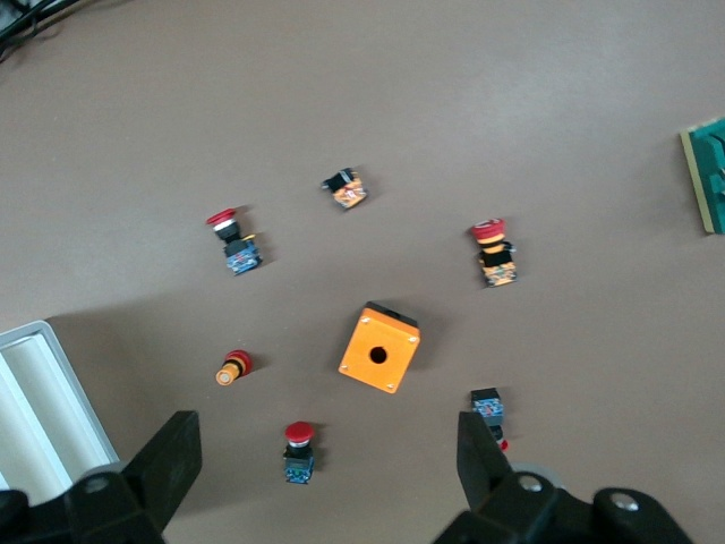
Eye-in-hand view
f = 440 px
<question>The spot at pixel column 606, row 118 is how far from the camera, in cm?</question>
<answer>49.2 centimeters from the camera.</answer>
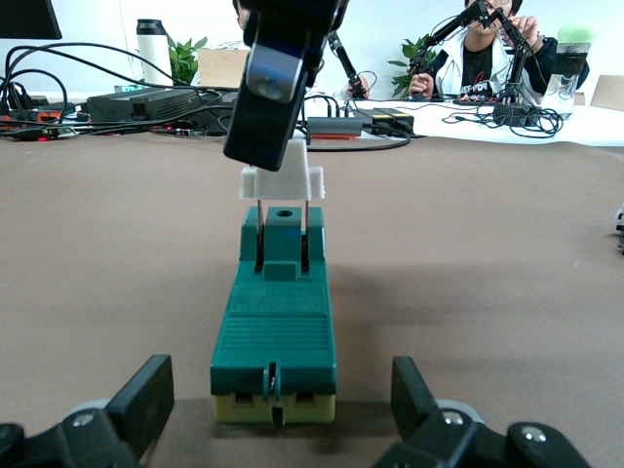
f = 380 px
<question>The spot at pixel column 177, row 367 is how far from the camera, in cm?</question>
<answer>16.7 centimeters from the camera.</answer>
